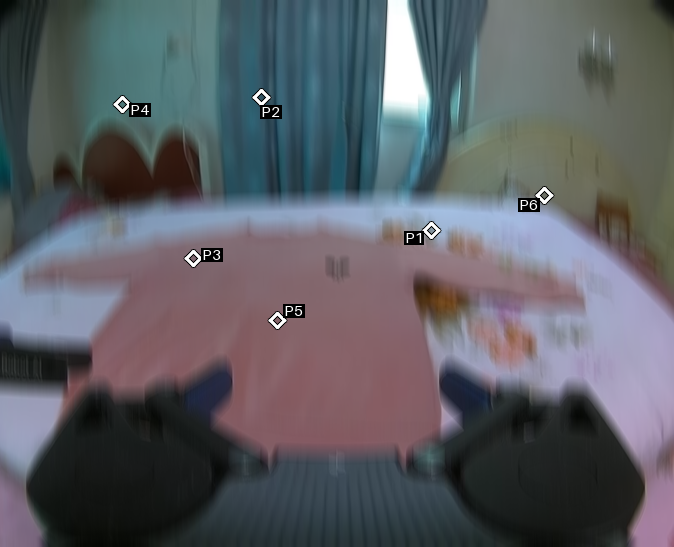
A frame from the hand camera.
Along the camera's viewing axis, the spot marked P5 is forty-three centimetres out.
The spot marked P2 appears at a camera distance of one hundred thirty-two centimetres.
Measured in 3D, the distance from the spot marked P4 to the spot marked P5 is one hundred ninety-three centimetres.
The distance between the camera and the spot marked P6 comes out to one hundred fifty-two centimetres.
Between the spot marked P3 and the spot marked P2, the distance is one hundred seventeen centimetres.
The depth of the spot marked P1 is seventy-one centimetres.
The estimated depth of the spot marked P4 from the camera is one hundred thirty-four centimetres.
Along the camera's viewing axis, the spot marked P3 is fifty-eight centimetres out.
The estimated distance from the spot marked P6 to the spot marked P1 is one hundred forty centimetres.
